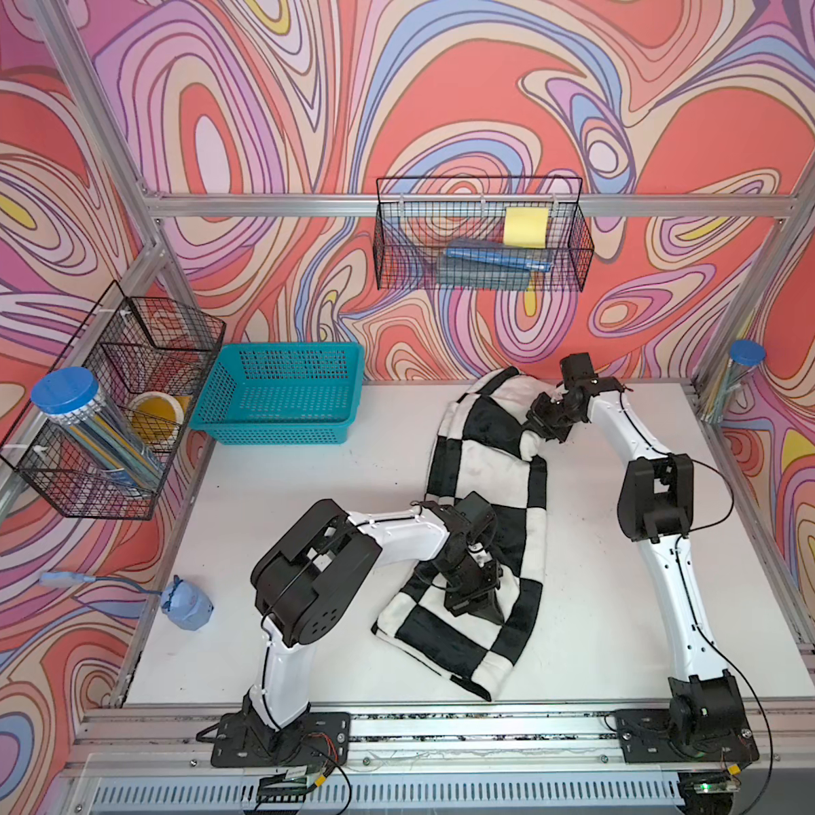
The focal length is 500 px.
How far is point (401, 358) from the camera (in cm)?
121.3
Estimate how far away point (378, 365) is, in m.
1.224
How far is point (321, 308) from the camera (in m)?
1.107
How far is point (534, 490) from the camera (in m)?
1.017
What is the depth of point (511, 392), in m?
1.190
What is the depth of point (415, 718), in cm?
78.1
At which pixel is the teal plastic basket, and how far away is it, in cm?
(255, 394), 120.2 cm
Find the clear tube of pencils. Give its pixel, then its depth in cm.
(745, 355), 102.0 cm
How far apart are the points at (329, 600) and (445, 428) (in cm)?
65.9
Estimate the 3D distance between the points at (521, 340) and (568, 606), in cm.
60.2
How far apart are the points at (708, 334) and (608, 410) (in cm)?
51.5
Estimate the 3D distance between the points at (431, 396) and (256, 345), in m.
0.435
